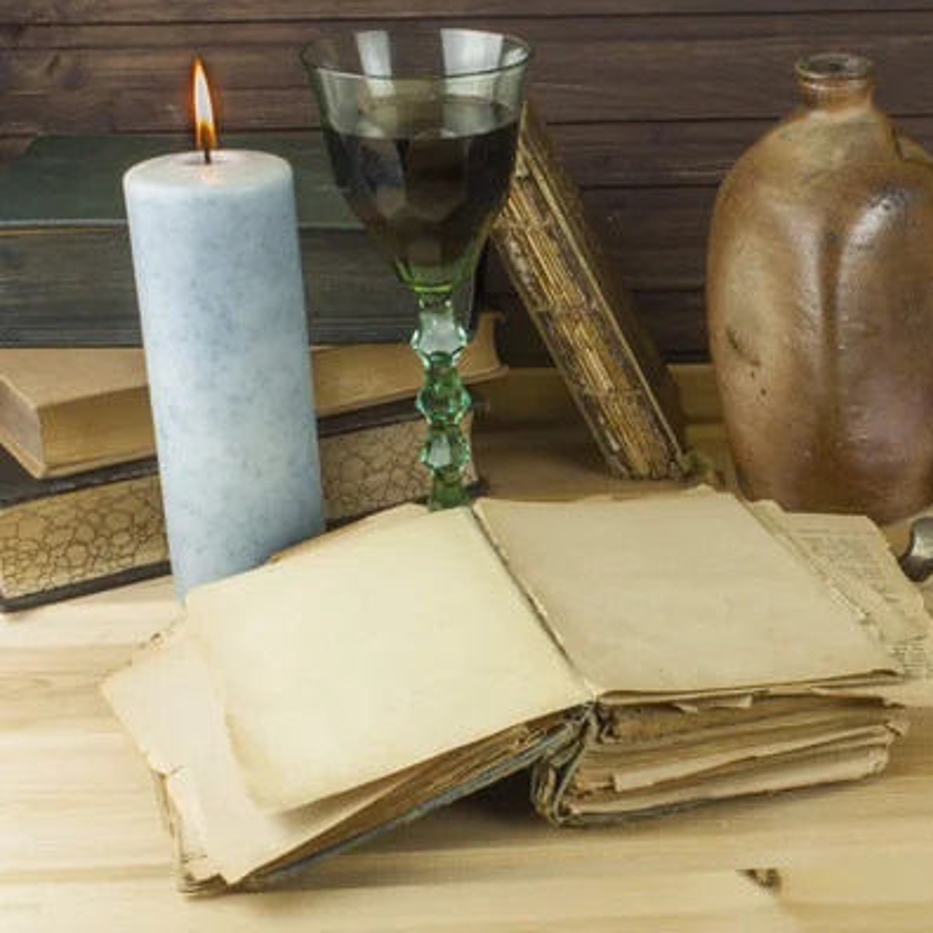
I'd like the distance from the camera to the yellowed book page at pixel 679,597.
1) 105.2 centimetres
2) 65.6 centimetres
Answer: 1) 105.2 centimetres
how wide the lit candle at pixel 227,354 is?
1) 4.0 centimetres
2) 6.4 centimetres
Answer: 2) 6.4 centimetres
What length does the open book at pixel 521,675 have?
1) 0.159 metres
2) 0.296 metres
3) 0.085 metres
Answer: 2) 0.296 metres
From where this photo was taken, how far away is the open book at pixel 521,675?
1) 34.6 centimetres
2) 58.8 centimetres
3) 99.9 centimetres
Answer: 3) 99.9 centimetres
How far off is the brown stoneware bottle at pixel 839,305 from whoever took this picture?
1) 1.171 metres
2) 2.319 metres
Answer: 1) 1.171 metres
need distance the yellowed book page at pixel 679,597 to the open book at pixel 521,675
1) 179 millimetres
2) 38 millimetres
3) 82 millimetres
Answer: 3) 82 millimetres
